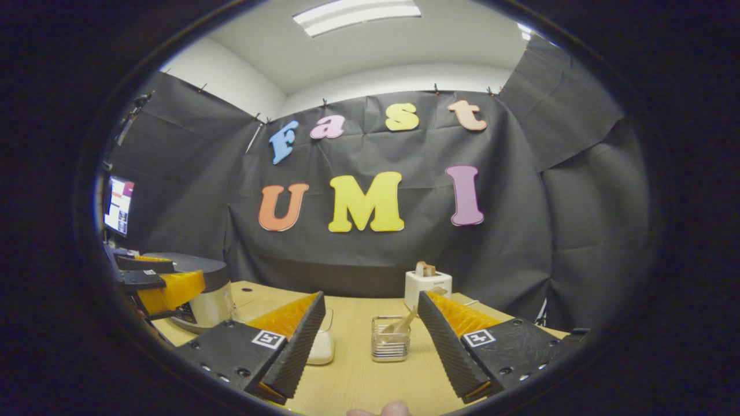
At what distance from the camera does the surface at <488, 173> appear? The surface at <488, 173> sits 75cm from the camera.
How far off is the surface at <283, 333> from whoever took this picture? The surface at <283, 333> lies at roughly 8cm from the camera.
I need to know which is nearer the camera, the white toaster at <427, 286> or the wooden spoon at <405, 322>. Between the white toaster at <427, 286> and the wooden spoon at <405, 322>, the one more in the foreground is the wooden spoon.
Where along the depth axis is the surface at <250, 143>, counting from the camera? The picture puts the surface at <250, 143> at a depth of 124cm.
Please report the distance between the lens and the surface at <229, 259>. The range from the camera to the surface at <229, 259> is 104cm.
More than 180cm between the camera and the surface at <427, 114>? No.
